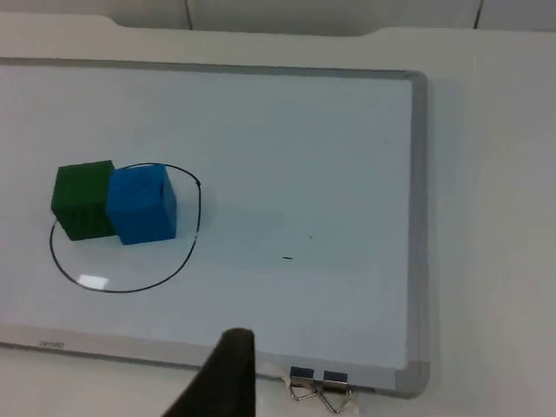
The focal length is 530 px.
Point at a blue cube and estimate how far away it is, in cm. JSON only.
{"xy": [142, 197], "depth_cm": 44.6}
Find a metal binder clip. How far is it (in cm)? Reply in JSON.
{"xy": [300, 375], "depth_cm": 38.3}
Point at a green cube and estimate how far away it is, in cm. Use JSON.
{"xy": [80, 195], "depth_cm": 45.5}
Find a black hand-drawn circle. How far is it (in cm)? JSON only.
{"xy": [83, 287], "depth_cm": 45.7}
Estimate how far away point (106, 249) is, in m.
0.479
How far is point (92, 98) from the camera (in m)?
0.634
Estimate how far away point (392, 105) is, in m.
0.581
